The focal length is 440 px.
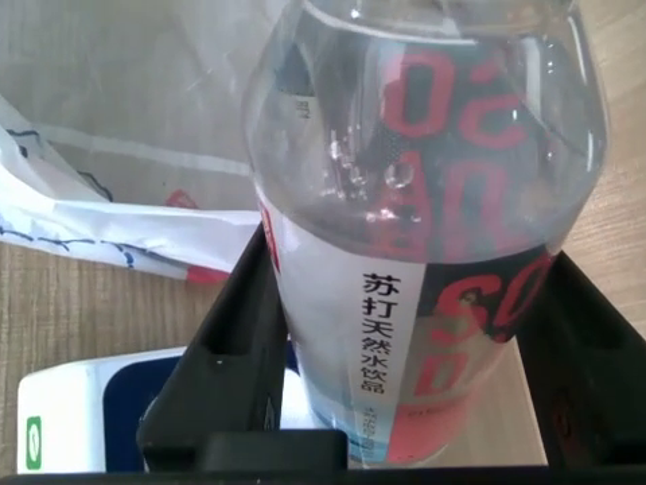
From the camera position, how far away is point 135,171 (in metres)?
0.25

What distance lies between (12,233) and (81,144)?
0.221 feet

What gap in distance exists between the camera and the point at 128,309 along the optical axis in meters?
0.23

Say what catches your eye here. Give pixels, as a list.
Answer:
- bottle (424, 202)

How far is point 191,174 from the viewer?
0.27 m

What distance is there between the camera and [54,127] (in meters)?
0.23

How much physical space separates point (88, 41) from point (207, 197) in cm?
10.9

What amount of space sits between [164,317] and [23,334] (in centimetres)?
6.0

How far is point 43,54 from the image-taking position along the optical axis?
9.48 inches

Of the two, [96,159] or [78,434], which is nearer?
[78,434]

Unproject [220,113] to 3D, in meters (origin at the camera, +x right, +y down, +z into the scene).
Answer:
(-0.067, -0.086, 0.297)

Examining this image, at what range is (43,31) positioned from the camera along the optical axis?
0.24 m

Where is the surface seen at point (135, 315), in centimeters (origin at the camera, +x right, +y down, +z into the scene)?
(-9.4, 3.7, 22.8)

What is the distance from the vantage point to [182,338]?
0.24 metres

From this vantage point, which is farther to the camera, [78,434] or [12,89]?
[12,89]

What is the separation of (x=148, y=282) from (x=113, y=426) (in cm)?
9.4

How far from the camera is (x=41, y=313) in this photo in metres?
0.20
